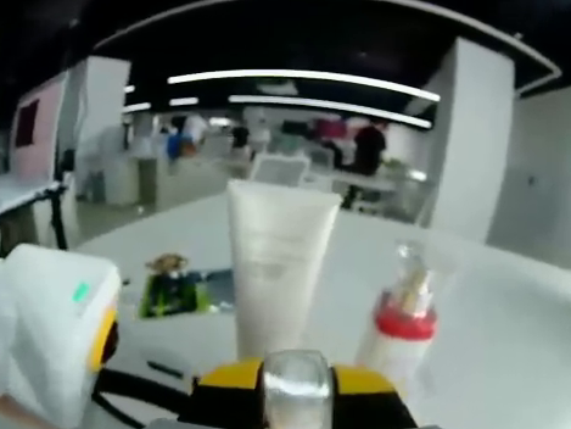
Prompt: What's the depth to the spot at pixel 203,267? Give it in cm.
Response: I'd say 42.0 cm.

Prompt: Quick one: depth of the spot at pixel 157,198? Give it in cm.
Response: About 268.4 cm from the camera.

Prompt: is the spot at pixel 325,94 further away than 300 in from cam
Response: No.

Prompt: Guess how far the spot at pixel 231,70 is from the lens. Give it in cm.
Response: I'd estimate 369.3 cm.

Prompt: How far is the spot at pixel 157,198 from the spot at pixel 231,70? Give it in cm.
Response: They're about 244.1 cm apart.

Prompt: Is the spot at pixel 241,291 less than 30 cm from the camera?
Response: Yes.

